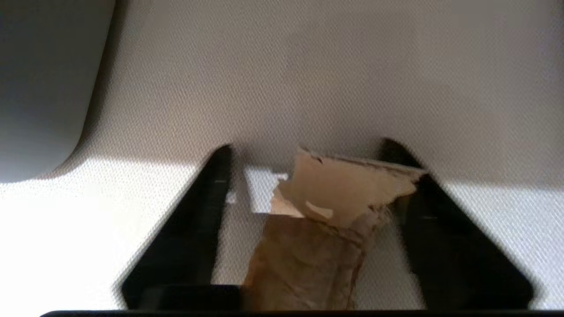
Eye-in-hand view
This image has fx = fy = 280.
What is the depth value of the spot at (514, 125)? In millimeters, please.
Close to 123 mm.

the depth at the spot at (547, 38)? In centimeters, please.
Approximately 13.1 cm.

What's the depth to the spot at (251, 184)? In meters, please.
Close to 0.126 m.

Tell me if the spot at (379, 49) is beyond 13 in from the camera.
No

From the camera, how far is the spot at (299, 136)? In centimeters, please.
Looks like 12.9 cm.

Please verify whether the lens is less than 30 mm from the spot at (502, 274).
No

